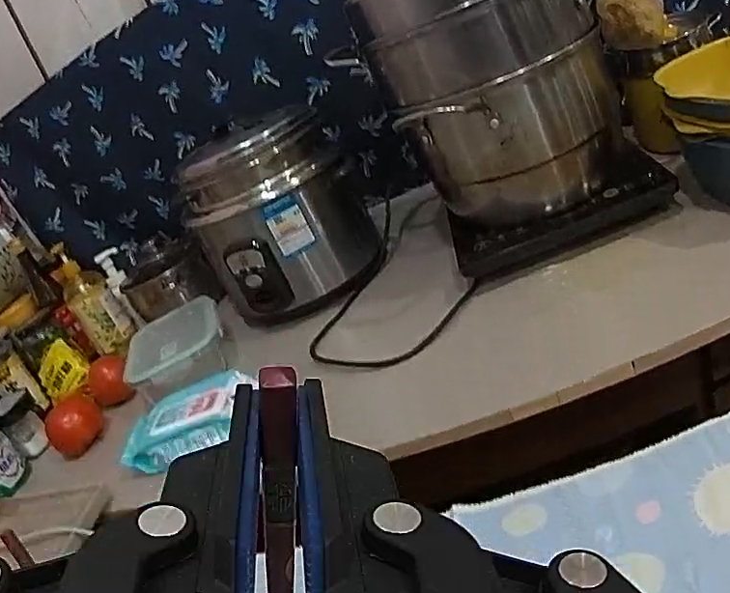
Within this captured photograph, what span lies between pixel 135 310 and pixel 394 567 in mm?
1047

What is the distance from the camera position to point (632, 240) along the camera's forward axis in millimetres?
635

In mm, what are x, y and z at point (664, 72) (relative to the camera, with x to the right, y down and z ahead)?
(365, -253, 611)

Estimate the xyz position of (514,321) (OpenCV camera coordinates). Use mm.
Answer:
(157, 27, 615)

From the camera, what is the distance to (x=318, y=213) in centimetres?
79.1

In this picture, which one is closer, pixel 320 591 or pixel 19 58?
pixel 320 591

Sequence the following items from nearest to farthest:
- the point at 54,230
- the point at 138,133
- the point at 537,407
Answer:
1. the point at 537,407
2. the point at 138,133
3. the point at 54,230

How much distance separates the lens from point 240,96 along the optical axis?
0.98m

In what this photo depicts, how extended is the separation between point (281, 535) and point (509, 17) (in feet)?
1.89

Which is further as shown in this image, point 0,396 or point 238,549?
point 0,396

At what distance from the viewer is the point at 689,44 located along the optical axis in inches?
26.77

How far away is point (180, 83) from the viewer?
3.179ft

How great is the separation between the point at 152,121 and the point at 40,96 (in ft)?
0.81

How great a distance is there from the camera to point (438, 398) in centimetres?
56.2

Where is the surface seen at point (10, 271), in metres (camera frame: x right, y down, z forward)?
(-0.709, -0.041, 1.053)

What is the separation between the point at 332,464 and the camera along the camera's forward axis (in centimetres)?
9.3

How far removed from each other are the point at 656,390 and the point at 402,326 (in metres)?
0.31

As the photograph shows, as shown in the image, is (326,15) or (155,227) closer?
(326,15)

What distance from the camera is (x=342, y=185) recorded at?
2.701 ft

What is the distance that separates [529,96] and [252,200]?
14.72 inches

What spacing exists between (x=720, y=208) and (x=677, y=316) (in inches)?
7.85

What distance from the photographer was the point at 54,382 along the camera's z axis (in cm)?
90.1

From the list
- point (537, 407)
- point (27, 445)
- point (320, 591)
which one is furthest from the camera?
point (27, 445)
